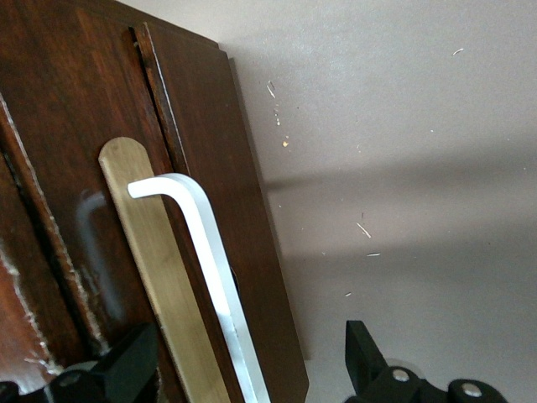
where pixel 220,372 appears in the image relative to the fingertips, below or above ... Below
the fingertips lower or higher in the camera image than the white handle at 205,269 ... Lower
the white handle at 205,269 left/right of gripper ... Left
